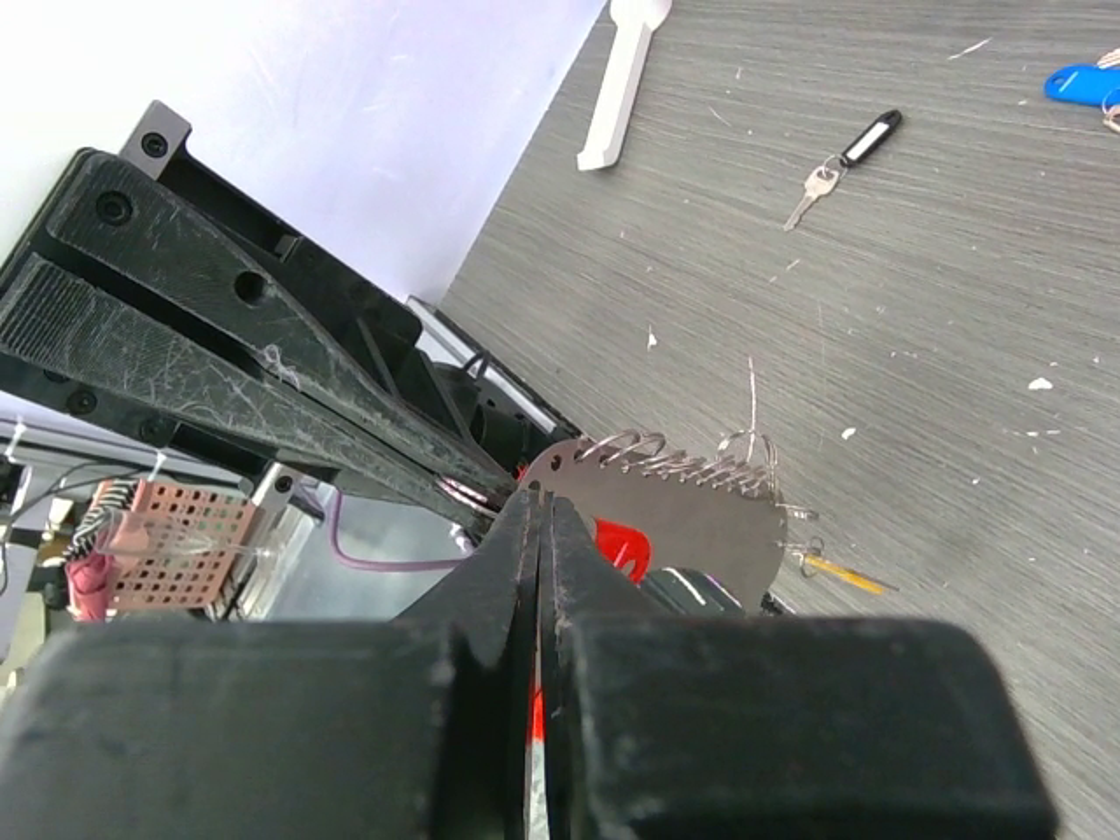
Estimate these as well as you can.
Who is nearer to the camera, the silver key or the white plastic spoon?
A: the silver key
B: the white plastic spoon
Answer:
A
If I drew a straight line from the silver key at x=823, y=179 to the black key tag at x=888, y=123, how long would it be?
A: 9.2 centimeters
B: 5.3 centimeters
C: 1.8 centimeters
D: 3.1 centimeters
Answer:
B
